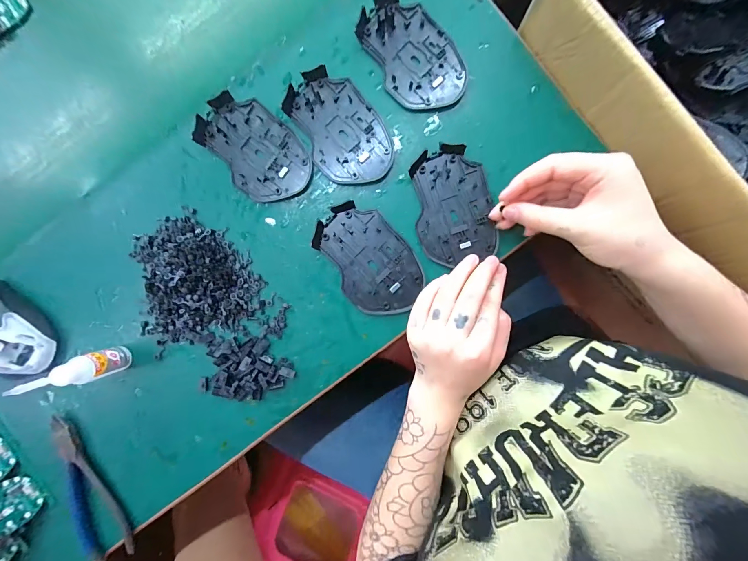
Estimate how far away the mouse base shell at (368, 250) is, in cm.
29.9
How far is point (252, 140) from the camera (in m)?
0.298
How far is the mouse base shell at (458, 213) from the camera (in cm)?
29.5
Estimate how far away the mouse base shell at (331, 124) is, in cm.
29.9
